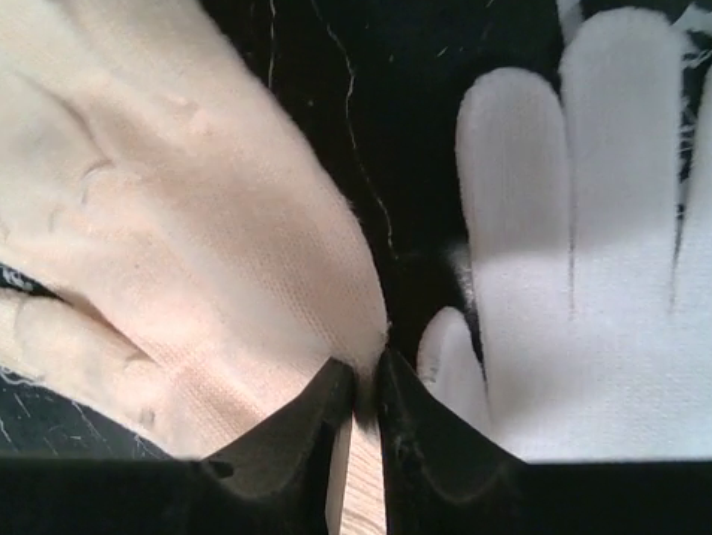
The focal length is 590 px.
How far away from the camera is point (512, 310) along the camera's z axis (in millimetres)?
171

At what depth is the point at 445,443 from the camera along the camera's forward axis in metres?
0.08

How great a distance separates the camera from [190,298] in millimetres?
154

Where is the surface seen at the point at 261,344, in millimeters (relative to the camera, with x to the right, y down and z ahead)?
(-24, 19, 149)

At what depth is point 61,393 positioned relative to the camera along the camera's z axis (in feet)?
0.69

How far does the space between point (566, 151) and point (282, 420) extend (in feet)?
0.34

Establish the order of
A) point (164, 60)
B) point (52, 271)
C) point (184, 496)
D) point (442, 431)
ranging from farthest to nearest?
point (52, 271) > point (164, 60) > point (442, 431) > point (184, 496)

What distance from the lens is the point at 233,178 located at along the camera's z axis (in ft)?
0.44

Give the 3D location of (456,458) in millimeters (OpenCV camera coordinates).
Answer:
(13, 26, 78)

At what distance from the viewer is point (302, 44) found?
0.523ft

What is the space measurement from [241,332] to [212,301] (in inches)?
0.42

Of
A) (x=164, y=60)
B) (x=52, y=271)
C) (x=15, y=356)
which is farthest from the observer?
(x=15, y=356)

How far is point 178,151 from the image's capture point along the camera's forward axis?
0.455ft

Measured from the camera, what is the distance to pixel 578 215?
0.518 feet

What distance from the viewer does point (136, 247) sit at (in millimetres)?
155

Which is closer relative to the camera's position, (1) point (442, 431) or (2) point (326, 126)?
(1) point (442, 431)

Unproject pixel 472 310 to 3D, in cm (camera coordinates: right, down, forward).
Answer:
(3.6, 1.3, 18.1)

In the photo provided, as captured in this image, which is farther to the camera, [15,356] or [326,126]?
[15,356]

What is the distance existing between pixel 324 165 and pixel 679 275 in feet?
0.35

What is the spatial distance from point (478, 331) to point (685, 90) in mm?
87

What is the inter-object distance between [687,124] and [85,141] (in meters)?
0.15

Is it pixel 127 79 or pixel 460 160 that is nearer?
pixel 127 79

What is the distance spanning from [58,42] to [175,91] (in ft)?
0.10
